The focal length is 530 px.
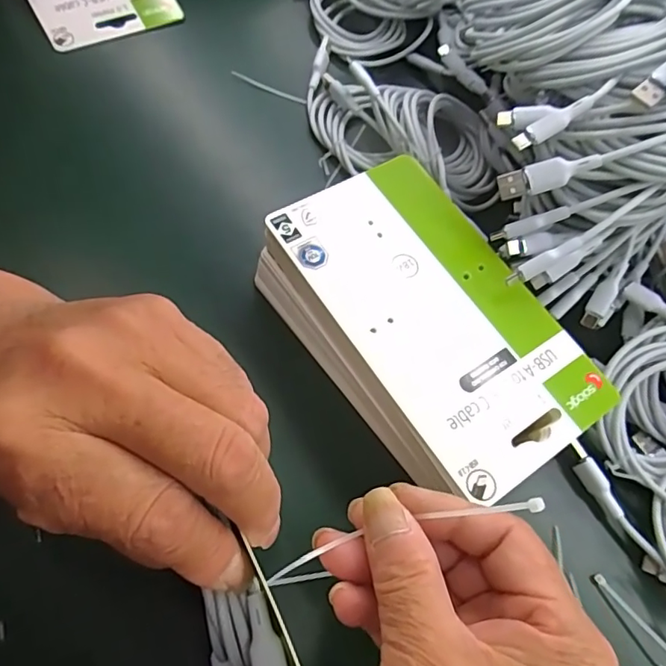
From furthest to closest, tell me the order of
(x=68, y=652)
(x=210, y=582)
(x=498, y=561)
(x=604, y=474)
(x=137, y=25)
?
1. (x=137, y=25)
2. (x=604, y=474)
3. (x=68, y=652)
4. (x=498, y=561)
5. (x=210, y=582)

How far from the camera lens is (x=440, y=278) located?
0.281 metres

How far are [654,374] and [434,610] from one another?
19.9cm

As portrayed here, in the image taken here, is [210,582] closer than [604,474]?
Yes

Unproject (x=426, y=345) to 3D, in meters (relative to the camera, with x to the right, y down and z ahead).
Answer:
(0.046, 0.006, 0.261)

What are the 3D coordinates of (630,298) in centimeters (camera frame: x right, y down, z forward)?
(16.8, -2.0, 29.8)

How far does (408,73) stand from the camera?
415 millimetres

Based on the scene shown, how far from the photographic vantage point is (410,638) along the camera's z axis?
0.548 ft

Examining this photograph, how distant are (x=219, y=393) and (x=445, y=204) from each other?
20.2 centimetres

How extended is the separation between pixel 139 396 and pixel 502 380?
0.177 m

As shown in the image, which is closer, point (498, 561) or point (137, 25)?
point (498, 561)

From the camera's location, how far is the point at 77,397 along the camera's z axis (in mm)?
140

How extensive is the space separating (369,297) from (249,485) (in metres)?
0.137

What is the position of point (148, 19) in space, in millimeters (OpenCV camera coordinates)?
(-144, -245, 412)

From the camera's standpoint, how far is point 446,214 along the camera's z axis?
308mm

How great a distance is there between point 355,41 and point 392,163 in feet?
0.568

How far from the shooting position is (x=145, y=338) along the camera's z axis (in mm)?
160

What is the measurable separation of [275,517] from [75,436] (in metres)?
0.068

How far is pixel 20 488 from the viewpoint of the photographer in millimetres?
134

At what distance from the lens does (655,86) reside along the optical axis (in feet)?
0.777

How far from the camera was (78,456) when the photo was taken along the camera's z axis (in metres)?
0.138

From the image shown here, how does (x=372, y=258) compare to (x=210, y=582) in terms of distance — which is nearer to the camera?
(x=210, y=582)

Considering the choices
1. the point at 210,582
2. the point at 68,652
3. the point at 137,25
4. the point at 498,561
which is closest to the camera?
the point at 210,582
